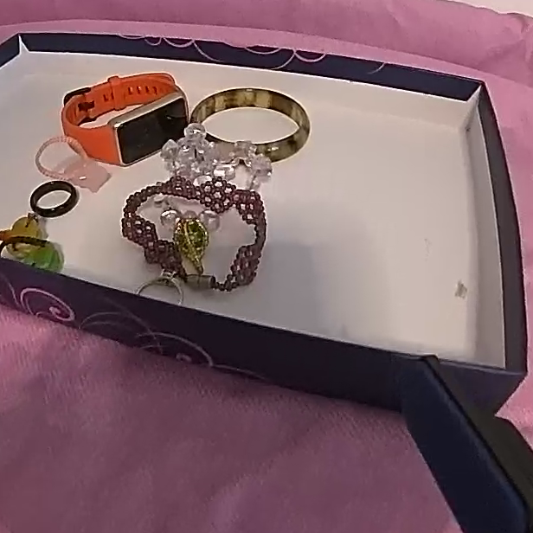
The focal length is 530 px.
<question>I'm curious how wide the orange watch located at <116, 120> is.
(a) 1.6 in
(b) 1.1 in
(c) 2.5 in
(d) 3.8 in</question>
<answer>c</answer>
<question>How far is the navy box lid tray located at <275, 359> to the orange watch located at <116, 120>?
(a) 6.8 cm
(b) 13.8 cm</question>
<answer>b</answer>
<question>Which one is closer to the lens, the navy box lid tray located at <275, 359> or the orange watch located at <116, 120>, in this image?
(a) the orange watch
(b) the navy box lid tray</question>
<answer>b</answer>
